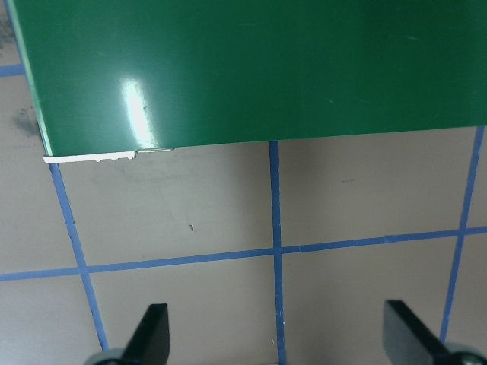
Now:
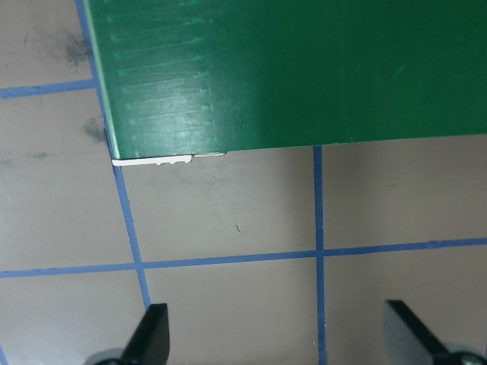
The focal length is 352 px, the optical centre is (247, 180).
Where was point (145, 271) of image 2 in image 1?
[91, 275]
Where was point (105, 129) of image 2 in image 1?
[37, 122]
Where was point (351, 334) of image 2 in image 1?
[310, 331]
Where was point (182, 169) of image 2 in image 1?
[127, 165]
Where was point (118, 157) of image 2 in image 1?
[50, 154]
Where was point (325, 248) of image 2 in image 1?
[282, 245]
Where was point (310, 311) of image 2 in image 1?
[268, 310]
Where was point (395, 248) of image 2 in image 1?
[352, 243]
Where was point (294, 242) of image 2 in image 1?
[251, 241]
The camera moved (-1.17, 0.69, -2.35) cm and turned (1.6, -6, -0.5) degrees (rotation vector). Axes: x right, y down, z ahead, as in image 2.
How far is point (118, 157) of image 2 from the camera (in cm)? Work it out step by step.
Match in image 1: (50, 154)
Lens distortion: small
With the camera's turn undone = (50, 154) rotated by (-1.6, 6, 0.5) degrees = (96, 163)
Disparity in x = 96 - 118 = -22 px
Pixels from centre = 96 - 247 = -151 px
Depth = (focal length × move right - pixels from centre × move ahead) / disparity = (352 × (-1.17) - (-151) × (-2.35)) / (-22) = (-411.84 - 354.85) / (-22) = -766.69 / (-22) = 34.8 cm
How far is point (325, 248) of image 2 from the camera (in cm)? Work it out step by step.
Match in image 1: (282, 245)
Lens distortion: small
With the camera's turn undone = (282, 245) rotated by (-1.6, 6, 0.5) degrees = (319, 257)
Disparity in y = 257 - 248 = 9 px, too small to triangulate
Depth by eye ≈ 45.6 cm
